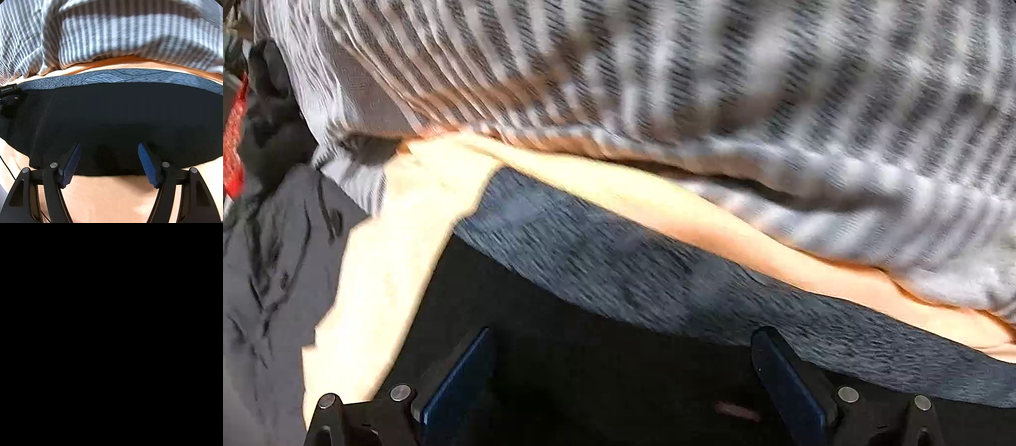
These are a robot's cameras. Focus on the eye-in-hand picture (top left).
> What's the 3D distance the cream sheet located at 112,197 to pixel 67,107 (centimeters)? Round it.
I'd say 17cm.
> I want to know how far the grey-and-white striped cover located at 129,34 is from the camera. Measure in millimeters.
That's 136mm.
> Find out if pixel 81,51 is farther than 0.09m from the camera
yes
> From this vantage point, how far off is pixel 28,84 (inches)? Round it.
9in or so.
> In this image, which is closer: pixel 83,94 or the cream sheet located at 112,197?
The cream sheet located at 112,197 is nearer.
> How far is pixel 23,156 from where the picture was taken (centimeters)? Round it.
About 15cm.
